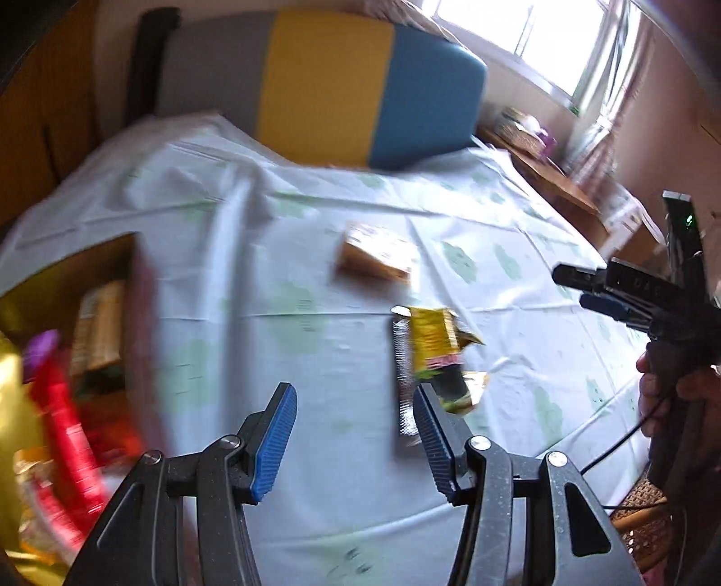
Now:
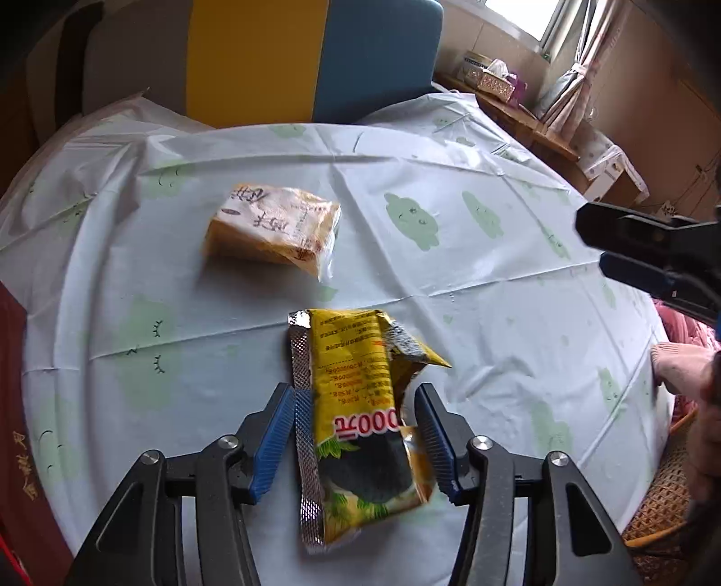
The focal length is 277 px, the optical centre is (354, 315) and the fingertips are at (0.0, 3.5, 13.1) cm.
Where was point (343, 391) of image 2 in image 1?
[431, 345]
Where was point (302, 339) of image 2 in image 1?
[402, 321]
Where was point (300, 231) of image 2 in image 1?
[399, 260]
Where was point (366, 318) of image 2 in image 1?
[443, 311]
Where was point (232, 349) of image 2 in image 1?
[358, 324]
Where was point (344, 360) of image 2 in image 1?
[431, 331]
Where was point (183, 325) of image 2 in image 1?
[321, 305]
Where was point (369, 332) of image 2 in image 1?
[444, 317]
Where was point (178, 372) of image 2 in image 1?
[321, 332]
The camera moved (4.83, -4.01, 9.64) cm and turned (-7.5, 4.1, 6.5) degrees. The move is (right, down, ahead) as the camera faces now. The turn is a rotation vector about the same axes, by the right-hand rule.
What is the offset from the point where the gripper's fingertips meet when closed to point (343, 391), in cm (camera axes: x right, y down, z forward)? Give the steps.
In image 1: (431, 345)
Lens distortion: small
Corrected for the turn = (431, 345) rotated by (7.5, -4.1, -6.5) degrees = (411, 301)
Shift in y = 301 − 391 = -90 px
Pixels from centre = 301 − 315 = -14 px
Depth = (focal length × move down − pixels from centre × move ahead) ÷ shift = (277 × (-4.01) − (-14) × 9.64) ÷ (-90) = (-1110.77 − (-134.96)) ÷ (-90) = -975.81 ÷ (-90) = 10.8 cm
Right of the camera = (x − centre x) × depth ÷ focal length = (343 − 354) × 10.8 ÷ 277 = -0.4 cm
Down from the camera = (y − centre y) × depth ÷ focal length = (391 − 315) × 10.8 ÷ 277 = 3.0 cm
Offset = (right, down, depth) − fingertips = (-0.4, 3.0, 10.8) − (0.0, 3.5, 13.1) = (-0.4, -0.5, -2.3) cm
Would the fingertips close on that exact spot? maybe
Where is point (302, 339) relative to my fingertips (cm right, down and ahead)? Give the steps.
In image 1: (402, 321)
Lens distortion: small
Corrected for the turn = (402, 321) rotated by (7.5, -4.1, -6.5) degrees = (380, 280)
Shift in x = 380 − 302 = 78 px
Pixels from centre = 380 − 354 = 26 px
Depth = (focal length × move right − pixels from centre × move ahead) ÷ shift = (277 × 4.83 − 26 × 9.64) ÷ 78 = (1337.91 − 250.64) ÷ 78 = 1087.27 ÷ 78 = 13.9 cm
Right of the camera = (x − centre x) × depth ÷ focal length = (302 − 354) × 13.9 ÷ 277 = -2.6 cm
Down from the camera = (y − centre y) × depth ÷ focal length = (339 − 315) × 13.9 ÷ 277 = 1.2 cm
Offset = (right, down, depth) − fingertips = (-2.6, 1.2, 13.9) − (0.0, 3.5, 13.1) = (-2.6, -2.3, 0.8) cm
Would the fingertips close on that exact spot? no
